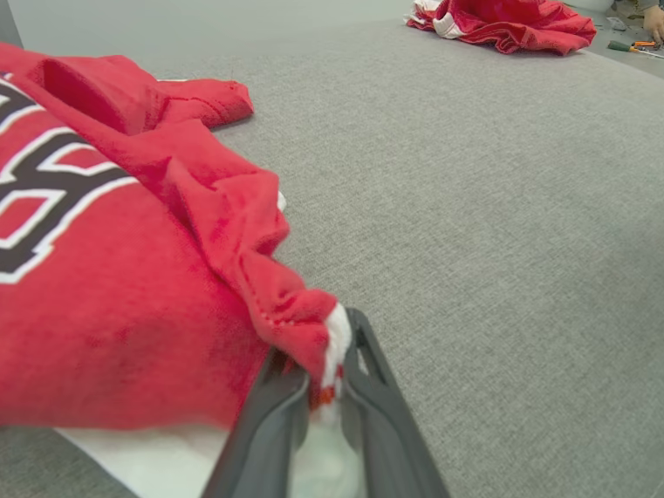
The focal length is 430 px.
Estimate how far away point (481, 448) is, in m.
0.147
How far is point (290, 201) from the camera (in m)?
0.209
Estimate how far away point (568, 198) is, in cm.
24.3
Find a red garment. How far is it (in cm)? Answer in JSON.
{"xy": [519, 23], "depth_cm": 39.2}
